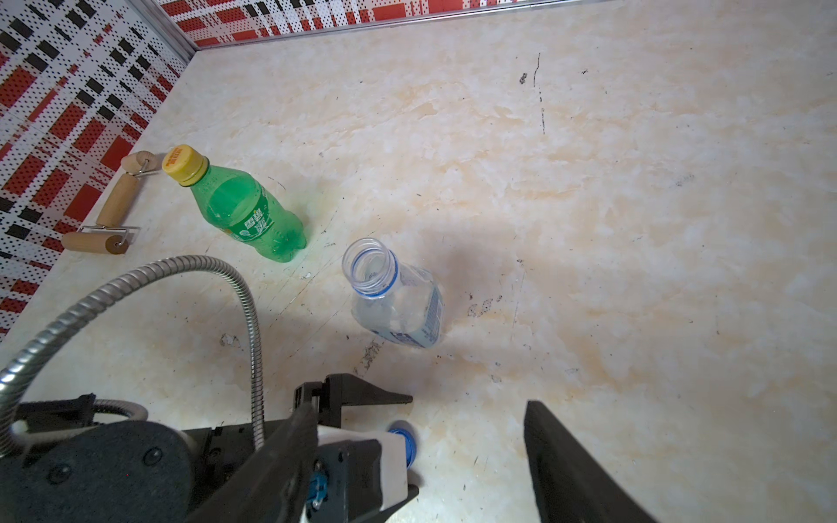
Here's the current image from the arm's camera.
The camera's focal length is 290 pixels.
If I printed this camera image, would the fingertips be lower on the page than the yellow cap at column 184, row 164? yes
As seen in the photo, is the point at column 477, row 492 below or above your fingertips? below
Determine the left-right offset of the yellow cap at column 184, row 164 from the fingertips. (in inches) left: 8 inches
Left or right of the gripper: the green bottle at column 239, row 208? left
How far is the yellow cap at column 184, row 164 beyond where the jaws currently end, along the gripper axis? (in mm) roughly 197 millimetres
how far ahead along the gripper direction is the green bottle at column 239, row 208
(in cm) roughly 22 centimetres
